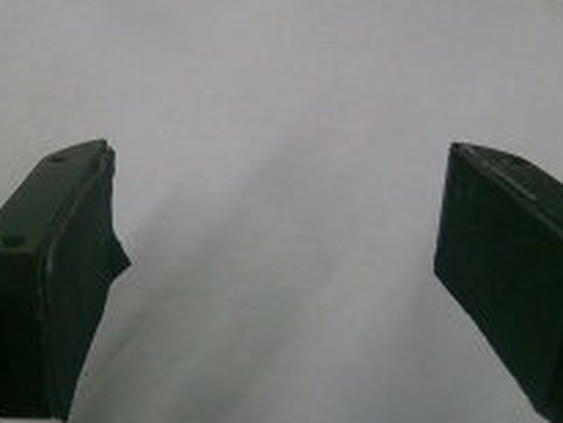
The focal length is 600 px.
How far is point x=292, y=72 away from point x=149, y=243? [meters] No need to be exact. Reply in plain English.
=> About 0.06 meters.
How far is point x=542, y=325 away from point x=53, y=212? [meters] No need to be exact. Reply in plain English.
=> About 0.06 meters.
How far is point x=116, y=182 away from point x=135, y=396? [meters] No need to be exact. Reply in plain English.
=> About 0.05 meters.
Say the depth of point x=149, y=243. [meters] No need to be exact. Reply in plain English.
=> It's about 0.13 meters away.
